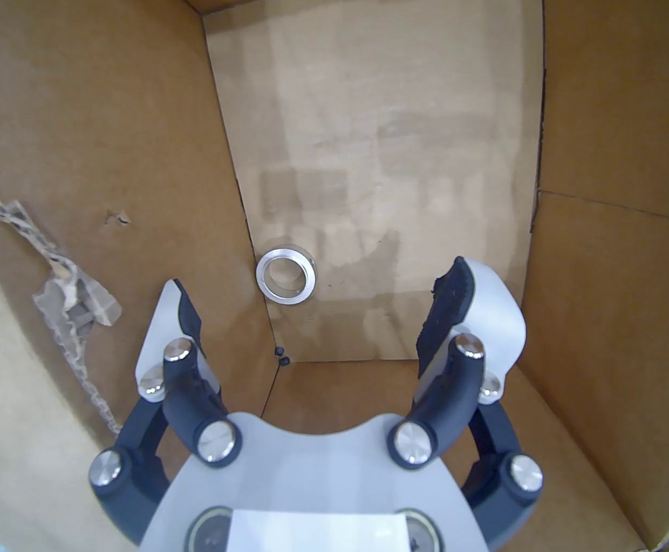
Question: I'd like the distance from the camera to the surface at [553, 394]. Report lengths in cm. Leave out the unit.
Answer: 17.9

Question: What distance is the surface at [244, 314] from the camera at (cm)? Leave out the unit.
Answer: 19.0

Question: What depth would a depth sensor at the camera report for the surface at [121, 265] (cm)? Leave out the unit.
Answer: 8.9

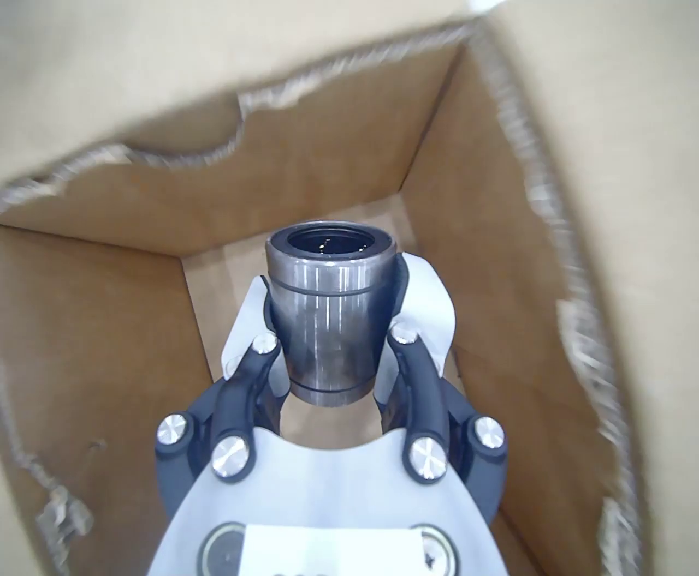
Question: I'd like the distance from the camera to the surface at [202, 293]. Report lengths in cm. Leave out the unit.
Answer: 24.9

Question: What distance is the surface at [393, 483] from the camera at (cm)? Leave out the unit.
Answer: 5.7

Question: What depth would a depth sensor at the camera report for the surface at [267, 228] (cm)? Leave out the unit.
Answer: 24.0

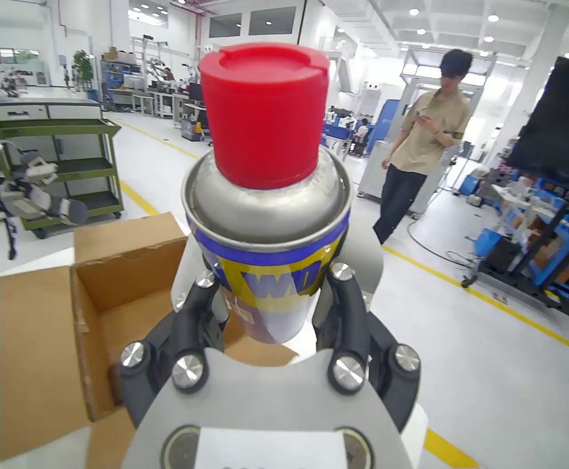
Question: I'd like the distance from the camera to the surface at [72, 292]. Report lengths in cm. Leave out the unit.
Answer: 36.0

Question: What distance is the surface at [73, 152] from the camera at (cm)? Leave out the unit.
Answer: 147.7

Question: What depth would a depth sensor at the camera report for the surface at [100, 264] (cm)? Leave out the unit.
Answer: 43.0

